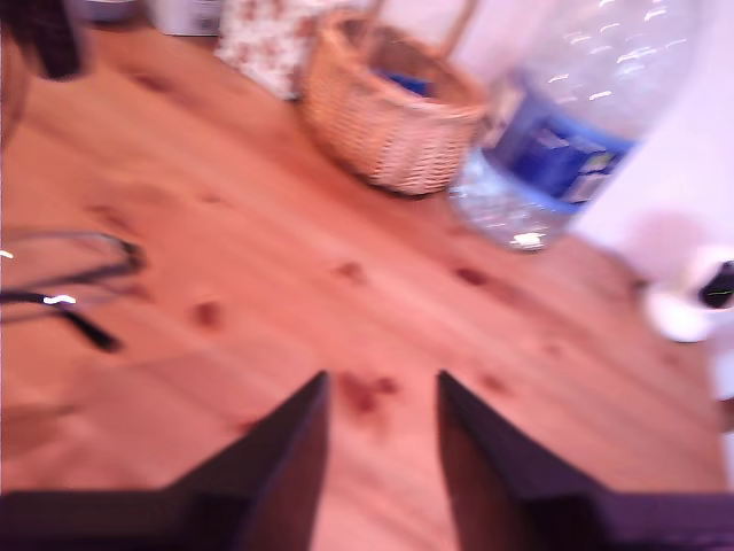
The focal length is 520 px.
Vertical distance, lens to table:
13.2 in
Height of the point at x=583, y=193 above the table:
4.1 in
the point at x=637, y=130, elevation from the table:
7.2 in
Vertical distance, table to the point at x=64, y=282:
0.0 in
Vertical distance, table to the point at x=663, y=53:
10.1 in
